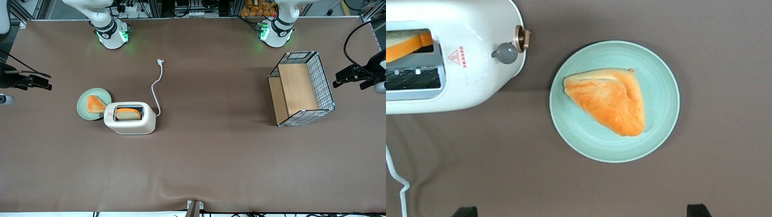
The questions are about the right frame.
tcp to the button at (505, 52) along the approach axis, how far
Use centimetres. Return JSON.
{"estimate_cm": 25.0}
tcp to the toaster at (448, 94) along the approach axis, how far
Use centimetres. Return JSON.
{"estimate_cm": 24.4}
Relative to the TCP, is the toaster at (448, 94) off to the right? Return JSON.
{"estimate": false}
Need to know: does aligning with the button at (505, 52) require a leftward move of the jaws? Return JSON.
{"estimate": true}
